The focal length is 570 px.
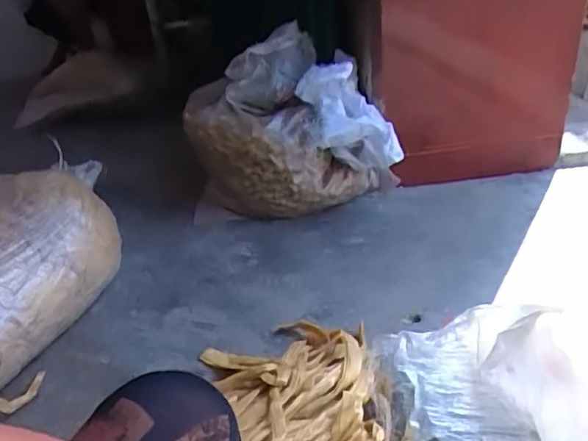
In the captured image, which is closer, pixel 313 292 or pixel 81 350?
pixel 81 350

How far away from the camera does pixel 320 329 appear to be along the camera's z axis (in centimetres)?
99.9

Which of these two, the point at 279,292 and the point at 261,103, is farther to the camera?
the point at 261,103

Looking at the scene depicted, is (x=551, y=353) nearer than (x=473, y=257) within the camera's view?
Yes

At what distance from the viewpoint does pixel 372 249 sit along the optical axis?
4.224ft

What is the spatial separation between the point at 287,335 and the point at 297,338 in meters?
0.03

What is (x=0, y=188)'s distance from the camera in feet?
3.78

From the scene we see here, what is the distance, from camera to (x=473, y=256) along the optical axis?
1198mm

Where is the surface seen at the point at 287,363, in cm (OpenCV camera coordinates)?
(-1.0, 21.8, 86.6)

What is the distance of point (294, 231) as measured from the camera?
53.40 inches

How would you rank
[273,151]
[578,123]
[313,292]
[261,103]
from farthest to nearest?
[578,123] → [261,103] → [273,151] → [313,292]

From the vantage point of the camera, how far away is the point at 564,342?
0.80 meters

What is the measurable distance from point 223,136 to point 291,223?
0.27 m

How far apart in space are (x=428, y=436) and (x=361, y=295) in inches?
14.73

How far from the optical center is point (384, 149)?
1320 millimetres

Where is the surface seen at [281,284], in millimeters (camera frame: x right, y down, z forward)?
(-25, 132, 1166)

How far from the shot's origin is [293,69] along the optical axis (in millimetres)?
1448

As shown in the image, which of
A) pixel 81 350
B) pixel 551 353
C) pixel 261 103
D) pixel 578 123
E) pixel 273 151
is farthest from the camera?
pixel 578 123

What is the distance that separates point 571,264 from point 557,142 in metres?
0.48

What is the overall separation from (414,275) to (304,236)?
28.4cm

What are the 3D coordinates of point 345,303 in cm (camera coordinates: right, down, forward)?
(10.0, 16.3, 111.7)

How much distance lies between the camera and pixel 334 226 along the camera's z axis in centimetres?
139.6

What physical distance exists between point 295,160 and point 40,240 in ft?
1.88
